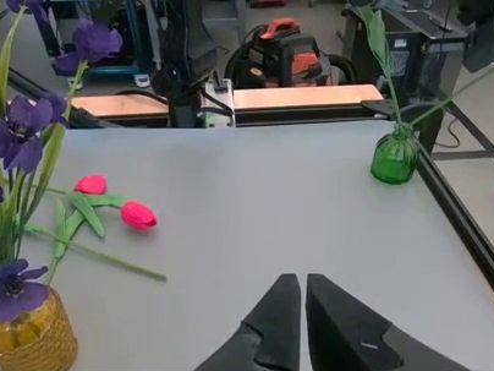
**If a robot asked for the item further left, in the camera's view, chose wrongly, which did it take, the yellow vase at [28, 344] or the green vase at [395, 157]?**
the green vase

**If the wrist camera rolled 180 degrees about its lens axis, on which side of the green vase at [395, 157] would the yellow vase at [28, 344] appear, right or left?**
right

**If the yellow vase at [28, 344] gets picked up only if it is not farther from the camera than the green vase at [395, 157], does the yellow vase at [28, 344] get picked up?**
yes

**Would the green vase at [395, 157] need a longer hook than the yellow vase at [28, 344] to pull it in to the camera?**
yes

